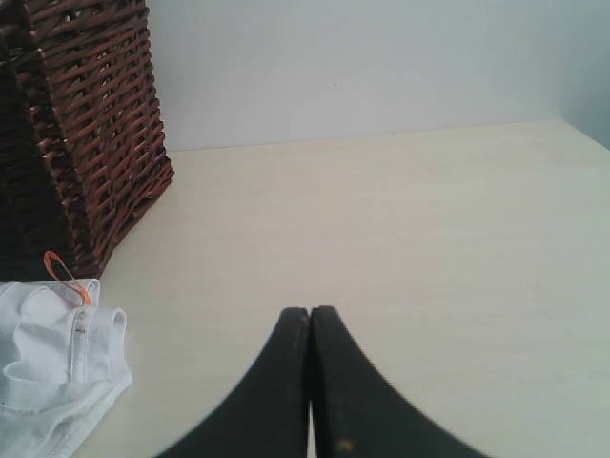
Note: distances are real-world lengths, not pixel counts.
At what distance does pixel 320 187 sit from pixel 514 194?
0.723 feet

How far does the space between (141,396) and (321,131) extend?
453 millimetres

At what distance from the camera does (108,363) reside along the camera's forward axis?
0.35 m

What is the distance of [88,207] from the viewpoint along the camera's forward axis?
0.41 m

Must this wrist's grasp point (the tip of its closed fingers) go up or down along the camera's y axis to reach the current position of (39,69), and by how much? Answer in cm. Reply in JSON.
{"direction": "up", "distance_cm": 13.1}

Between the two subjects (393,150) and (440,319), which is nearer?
(440,319)

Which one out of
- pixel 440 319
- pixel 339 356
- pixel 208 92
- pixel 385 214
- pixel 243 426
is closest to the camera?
pixel 243 426

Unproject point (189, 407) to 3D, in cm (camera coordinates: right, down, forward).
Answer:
(-7.7, 13.3, 31.9)

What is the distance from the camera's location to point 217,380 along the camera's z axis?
33.7cm

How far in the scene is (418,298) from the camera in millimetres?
399

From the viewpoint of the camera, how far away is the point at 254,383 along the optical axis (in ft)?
0.27

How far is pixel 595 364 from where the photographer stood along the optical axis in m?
0.34

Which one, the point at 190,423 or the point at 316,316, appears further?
the point at 190,423

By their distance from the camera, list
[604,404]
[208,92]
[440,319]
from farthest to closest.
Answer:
[208,92] → [440,319] → [604,404]

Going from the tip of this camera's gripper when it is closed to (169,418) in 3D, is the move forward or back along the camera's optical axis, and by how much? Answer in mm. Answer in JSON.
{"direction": "forward", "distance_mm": 193}

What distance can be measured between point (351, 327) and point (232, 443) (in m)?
0.32

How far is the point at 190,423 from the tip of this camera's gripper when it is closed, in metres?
0.23

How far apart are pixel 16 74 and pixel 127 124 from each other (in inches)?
6.00

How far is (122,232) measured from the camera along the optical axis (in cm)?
48.0

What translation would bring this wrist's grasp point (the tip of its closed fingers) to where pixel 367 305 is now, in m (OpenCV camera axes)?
(0.052, 0.046, 0.274)

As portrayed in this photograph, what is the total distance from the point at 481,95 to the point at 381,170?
0.20 metres

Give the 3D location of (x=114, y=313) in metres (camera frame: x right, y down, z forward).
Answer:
(-0.144, 0.079, 0.362)

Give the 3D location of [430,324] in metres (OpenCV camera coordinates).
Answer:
(0.100, 0.090, 0.372)

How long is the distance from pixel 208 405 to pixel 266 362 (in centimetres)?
25.8

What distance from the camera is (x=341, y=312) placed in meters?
0.39

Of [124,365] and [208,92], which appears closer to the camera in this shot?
[124,365]

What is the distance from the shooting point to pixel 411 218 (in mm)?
503
